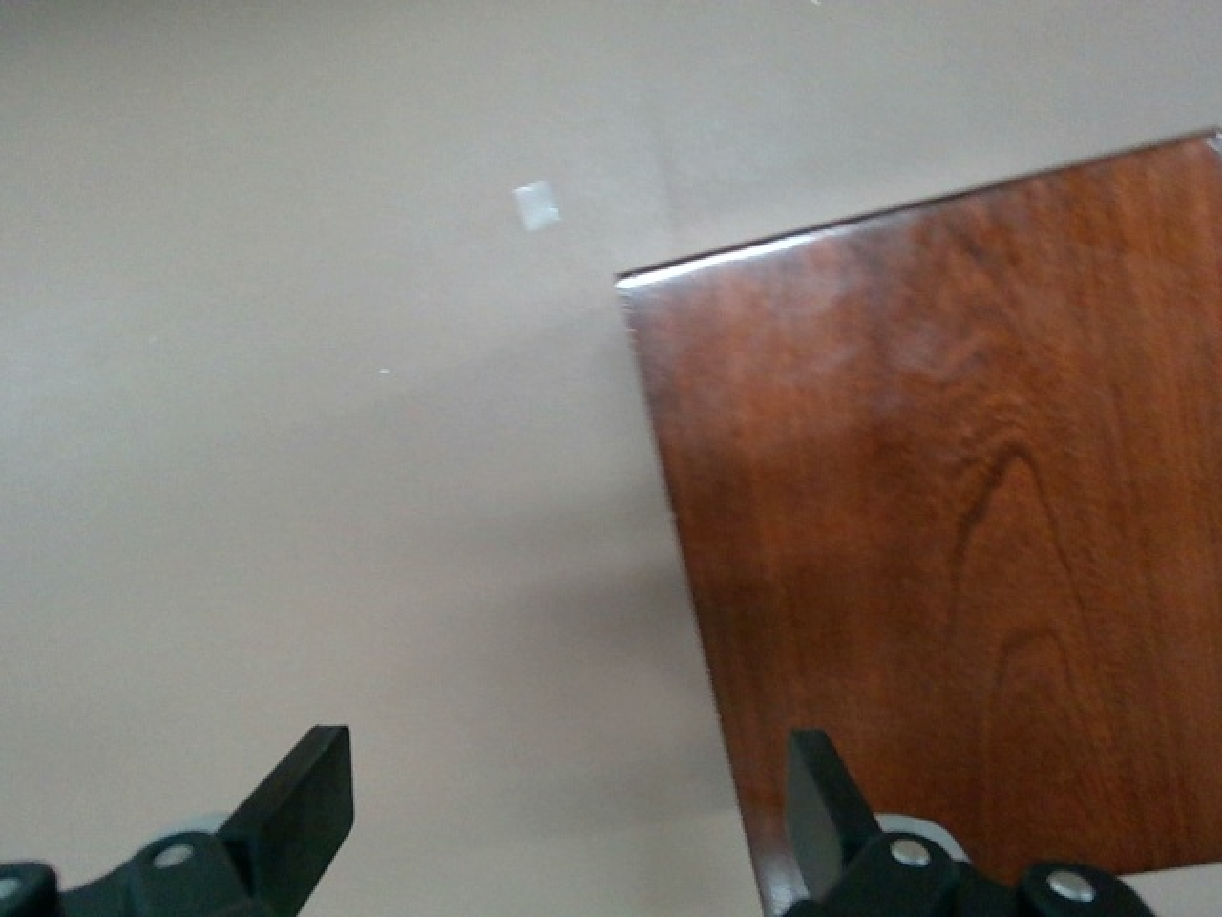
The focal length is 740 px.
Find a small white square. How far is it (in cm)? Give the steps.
Position in the image: (537, 201)
Opposite edges: (529, 184), (544, 227)
Span in the image = √((544 − 529)² + (227 − 184)²) = 46 px
Physical span ≈ 3.2 cm
Depth = focal length × physical span ÷ span in the image = 740 × 3.2 ÷ 46 = 51.5 cm
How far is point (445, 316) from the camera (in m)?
0.544
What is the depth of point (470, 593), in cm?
58.4
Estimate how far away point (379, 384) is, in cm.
55.7
